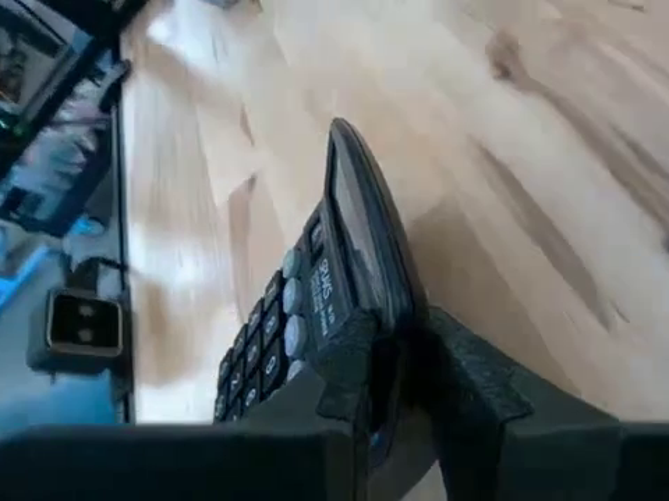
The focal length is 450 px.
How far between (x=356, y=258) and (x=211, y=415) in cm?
15.7

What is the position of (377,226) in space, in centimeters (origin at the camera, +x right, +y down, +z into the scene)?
(1.1, -0.6, 11.6)

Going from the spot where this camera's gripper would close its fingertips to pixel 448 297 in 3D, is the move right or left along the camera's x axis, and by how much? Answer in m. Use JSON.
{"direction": "right", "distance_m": 0.027}

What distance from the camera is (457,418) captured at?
74mm

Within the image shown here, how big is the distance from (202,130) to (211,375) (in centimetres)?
18.8

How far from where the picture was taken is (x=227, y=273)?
0.267 m

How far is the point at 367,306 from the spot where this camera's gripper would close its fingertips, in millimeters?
11

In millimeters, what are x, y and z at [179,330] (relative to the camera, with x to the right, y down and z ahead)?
(-94, 49, 279)

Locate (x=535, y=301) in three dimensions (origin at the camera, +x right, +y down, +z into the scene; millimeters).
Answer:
(69, 17, 151)

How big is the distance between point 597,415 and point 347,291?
0.237ft

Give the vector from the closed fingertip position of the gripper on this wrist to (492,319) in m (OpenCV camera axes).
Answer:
(0.040, 0.006, 0.049)

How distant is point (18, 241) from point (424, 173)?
3.067 metres

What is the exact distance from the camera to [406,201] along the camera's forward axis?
0.656ft

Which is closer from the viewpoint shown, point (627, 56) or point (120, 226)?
point (627, 56)

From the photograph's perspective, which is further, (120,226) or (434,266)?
(120,226)

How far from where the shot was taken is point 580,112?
6.39 inches

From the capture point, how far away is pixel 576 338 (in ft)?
0.455

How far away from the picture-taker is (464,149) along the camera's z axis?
0.189 meters

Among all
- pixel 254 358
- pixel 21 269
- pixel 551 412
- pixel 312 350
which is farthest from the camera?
pixel 21 269

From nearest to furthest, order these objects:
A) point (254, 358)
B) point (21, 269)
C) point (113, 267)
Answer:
point (254, 358) → point (113, 267) → point (21, 269)

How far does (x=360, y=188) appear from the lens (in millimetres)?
126

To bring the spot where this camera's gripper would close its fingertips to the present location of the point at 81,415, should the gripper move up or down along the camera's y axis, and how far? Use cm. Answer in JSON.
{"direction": "down", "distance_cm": 9.4}

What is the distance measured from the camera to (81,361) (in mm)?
276

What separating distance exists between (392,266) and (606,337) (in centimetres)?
7.9

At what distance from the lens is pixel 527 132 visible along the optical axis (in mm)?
174

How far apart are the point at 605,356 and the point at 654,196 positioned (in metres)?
0.054

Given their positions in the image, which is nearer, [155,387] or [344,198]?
[344,198]
